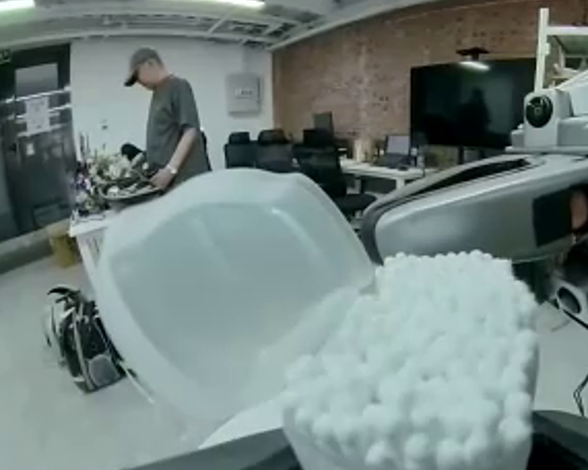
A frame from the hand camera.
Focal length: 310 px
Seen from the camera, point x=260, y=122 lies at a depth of 560 cm.
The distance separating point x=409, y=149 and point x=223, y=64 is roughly 372 cm.
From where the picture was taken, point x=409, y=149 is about 291 cm away.
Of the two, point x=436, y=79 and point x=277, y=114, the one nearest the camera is point x=436, y=79.
